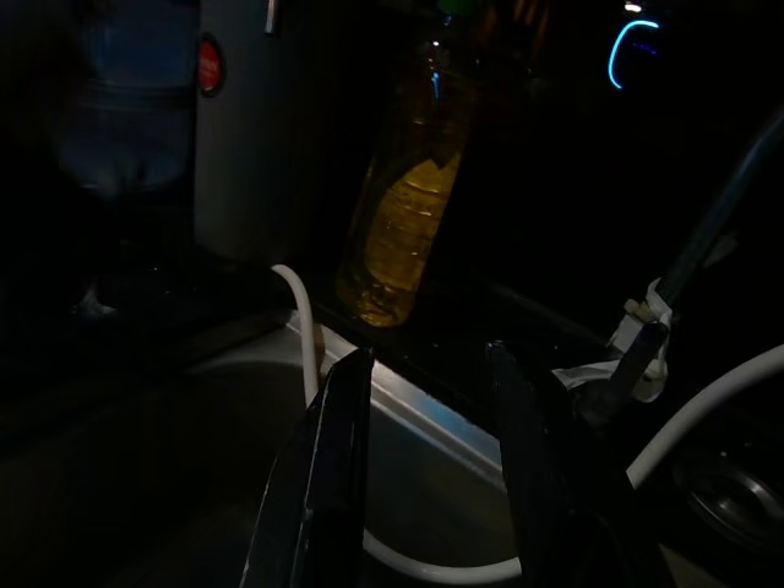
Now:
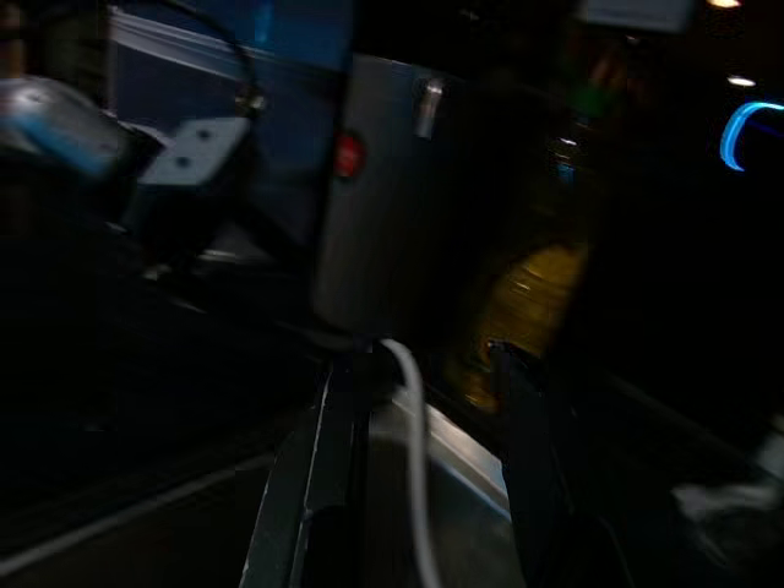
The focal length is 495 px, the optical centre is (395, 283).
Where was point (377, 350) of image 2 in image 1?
[268, 277]
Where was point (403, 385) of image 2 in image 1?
[295, 308]
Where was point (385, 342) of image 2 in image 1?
[276, 268]
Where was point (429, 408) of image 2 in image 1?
[321, 327]
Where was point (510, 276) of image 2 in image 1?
[392, 190]
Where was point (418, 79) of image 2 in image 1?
out of view
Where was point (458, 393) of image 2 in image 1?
[351, 312]
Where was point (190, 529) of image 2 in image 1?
[71, 473]
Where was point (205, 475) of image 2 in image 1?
[79, 417]
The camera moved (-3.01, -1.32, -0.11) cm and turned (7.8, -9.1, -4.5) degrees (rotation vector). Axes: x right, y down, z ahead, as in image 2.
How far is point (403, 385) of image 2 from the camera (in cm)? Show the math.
Same point in image 1: (295, 308)
Lens distortion: small
With the camera's turn undone = (295, 308) rotated by (-7.8, 9.1, 4.5) degrees = (370, 370)
Disparity in x = 370 - 403 = -33 px
Pixels from centre = 370 - 395 = -25 px
Depth = (focal length · move right - pixels from centre · move ahead) / disparity = (495 · (-3.01) - (-25) · (-0.11)) / (-33) = (-1489.95 - 2.75) / (-33) = -1492.7 / (-33) = 45.2 cm
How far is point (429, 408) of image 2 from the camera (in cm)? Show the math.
Same point in image 1: (321, 327)
Lens distortion: small
With the camera's turn undone = (321, 327) rotated by (-7.8, 9.1, 4.5) degrees = (394, 392)
Disparity in x = 394 - 429 = -35 px
Pixels from centre = 394 - 395 = -1 px
Depth = (focal length · move right - pixels from centre · move ahead) / disparity = (495 · (-3.01) - (-1) · (-0.11)) / (-35) = (-1489.95 - 0.11) / (-35) = -1490.06 / (-35) = 42.6 cm
